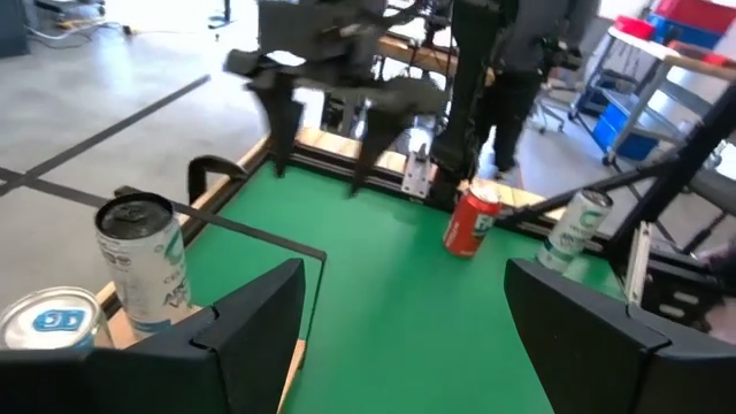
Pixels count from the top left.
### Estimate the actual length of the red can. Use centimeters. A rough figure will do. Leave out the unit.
13

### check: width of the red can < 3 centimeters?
no

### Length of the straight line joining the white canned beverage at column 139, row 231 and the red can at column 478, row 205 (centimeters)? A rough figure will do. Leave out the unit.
46

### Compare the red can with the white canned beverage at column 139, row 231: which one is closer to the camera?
white canned beverage

